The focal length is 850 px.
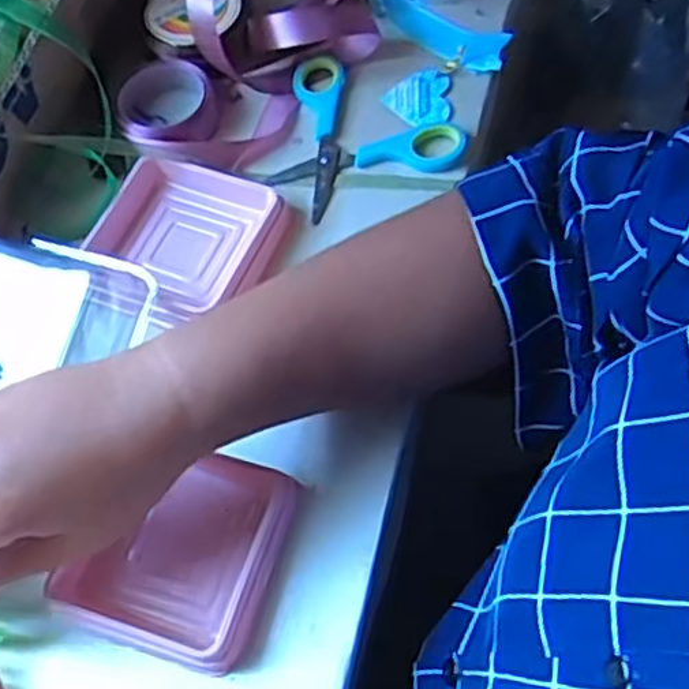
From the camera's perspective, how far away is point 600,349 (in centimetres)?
38.8

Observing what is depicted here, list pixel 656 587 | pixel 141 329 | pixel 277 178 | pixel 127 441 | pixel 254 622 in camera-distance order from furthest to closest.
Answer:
1. pixel 277 178
2. pixel 141 329
3. pixel 254 622
4. pixel 127 441
5. pixel 656 587

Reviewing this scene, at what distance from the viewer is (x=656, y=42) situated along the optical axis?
2.057 ft

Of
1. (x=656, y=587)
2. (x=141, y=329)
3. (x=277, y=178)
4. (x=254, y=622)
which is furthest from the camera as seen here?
(x=277, y=178)

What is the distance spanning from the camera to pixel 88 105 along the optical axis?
0.50 m

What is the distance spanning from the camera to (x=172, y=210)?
1.590 feet

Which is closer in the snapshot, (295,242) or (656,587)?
(656,587)

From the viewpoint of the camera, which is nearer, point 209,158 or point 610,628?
point 610,628

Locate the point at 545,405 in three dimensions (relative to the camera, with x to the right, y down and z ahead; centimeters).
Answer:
(10.2, 3.1, 43.3)

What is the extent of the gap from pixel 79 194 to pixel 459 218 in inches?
9.16

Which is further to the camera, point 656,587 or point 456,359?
point 456,359

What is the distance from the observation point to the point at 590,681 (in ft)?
0.98

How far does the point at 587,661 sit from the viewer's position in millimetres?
302

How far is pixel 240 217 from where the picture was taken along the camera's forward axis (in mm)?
479

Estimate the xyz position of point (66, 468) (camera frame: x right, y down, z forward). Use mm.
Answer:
(-105, 47, 324)

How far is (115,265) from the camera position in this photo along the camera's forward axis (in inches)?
17.13

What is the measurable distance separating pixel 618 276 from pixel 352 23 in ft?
0.77

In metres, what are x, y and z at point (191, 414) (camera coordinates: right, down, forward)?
(-0.061, 0.028, 0.340)

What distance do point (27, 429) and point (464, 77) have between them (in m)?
0.33

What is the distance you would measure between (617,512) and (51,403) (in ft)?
0.72

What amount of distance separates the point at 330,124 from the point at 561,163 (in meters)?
0.15

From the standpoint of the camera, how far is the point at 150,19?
530 mm

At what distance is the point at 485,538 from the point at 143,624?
0.32m
